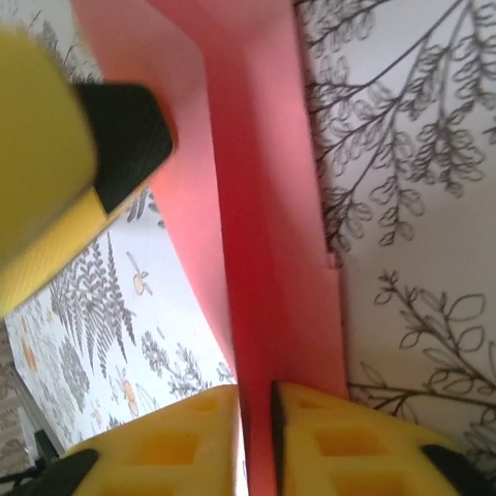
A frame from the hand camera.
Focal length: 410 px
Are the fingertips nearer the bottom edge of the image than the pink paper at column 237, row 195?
Yes.

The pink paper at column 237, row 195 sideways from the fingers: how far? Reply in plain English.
Something like 4 mm to the left.

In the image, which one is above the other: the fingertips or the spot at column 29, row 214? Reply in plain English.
The spot at column 29, row 214 appears above the fingertips in the image.

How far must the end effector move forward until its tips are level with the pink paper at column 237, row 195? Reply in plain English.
Something like 11 mm.

